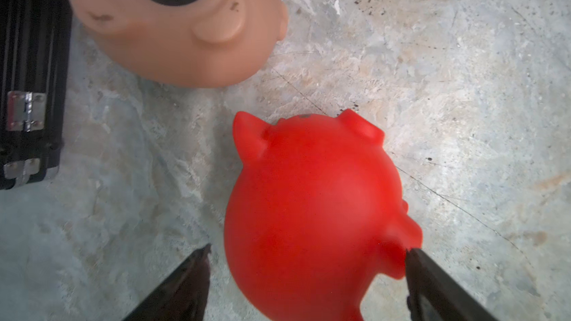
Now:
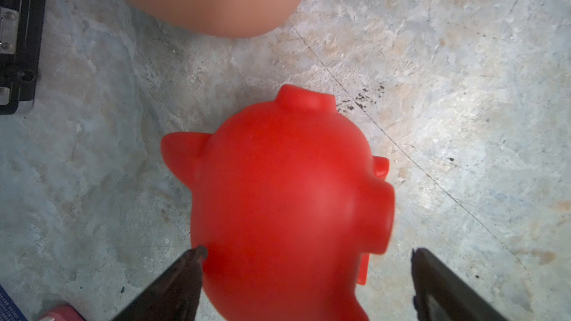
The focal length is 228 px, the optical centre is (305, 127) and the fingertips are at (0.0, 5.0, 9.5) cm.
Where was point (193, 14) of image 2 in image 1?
[187, 74]
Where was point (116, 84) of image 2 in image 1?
[128, 140]
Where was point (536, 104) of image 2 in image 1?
[493, 98]
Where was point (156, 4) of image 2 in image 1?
[158, 72]
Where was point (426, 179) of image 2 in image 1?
[410, 181]
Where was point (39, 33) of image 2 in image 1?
[62, 108]
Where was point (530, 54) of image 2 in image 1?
[477, 56]
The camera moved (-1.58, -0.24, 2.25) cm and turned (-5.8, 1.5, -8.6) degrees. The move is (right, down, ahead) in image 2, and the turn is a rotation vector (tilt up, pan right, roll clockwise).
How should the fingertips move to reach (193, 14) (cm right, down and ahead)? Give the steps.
Same point in image 1: (187, 74)
Lens distortion: small, but non-square pixels can throw off triangulation
Depth: about 11.2 cm
Right of the camera: about -5.5 cm
Down from the camera: about -5.2 cm
From the fingertips = (right, down, depth) - fingertips = (-5.5, -5.2, 11.2) - (0.0, 5.0, 9.5) = (-5.5, -10.2, 1.7) cm
Would the fingertips close on that exact spot? no
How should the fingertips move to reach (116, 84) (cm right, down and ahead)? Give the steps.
Same point in image 1: (128, 140)
Lens distortion: small
Without the rotation = (128, 140) rotated by (5.8, -1.5, 8.6) degrees = (119, 89)
Disparity in y = 89 - 84 = 5 px, too small to triangulate
Depth: about 19.6 cm
Right of the camera: about -16.3 cm
Down from the camera: about -3.5 cm
From the fingertips = (right, down, depth) - fingertips = (-16.3, -3.5, 19.6) - (0.0, 5.0, 9.5) = (-16.3, -8.5, 10.1) cm
Would the fingertips close on that exact spot? no
